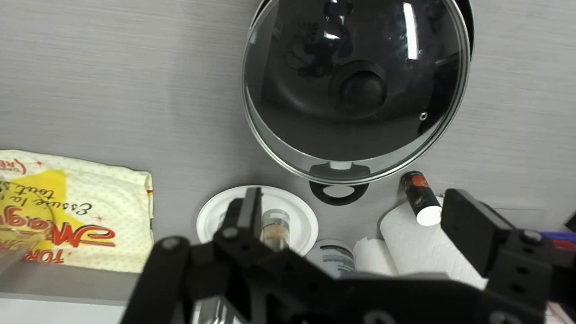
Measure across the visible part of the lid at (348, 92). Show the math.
Physical size ~ 25.1 cm
Edges: (242, 92), (464, 92)
Size in the image = 464 - 242 = 222 px
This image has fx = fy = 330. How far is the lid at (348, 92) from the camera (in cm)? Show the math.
Distance from the camera = focal length * physical size / size in the image = 330 * 25.1 / 222 = 37.3 cm
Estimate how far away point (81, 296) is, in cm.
63.2
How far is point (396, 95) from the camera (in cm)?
37.7
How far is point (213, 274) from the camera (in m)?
0.111
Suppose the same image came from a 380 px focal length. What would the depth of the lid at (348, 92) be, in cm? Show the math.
Distance from the camera = focal length * physical size / size in the image = 380 * 25.1 / 222 = 43.0 cm
